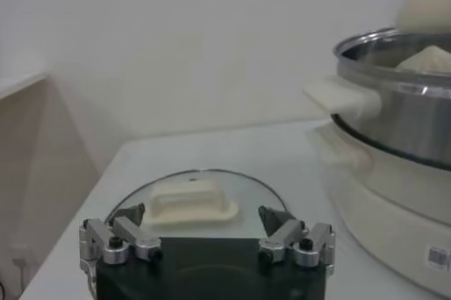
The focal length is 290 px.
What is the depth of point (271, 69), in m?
0.643
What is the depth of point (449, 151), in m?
0.214
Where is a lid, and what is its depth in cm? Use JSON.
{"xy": [249, 194], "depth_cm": 46.8}
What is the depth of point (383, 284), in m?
0.300
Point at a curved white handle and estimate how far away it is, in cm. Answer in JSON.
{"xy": [340, 96], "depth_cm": 26.5}
